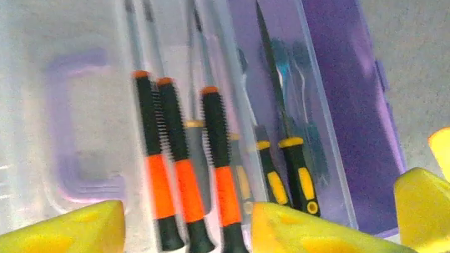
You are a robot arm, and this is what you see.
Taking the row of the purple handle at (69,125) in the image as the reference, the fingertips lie below it.
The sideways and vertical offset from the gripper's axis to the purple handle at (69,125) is 10.0 centimetres left and 7.1 centimetres down.
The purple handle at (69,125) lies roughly 20.5 centimetres from the fingertips.
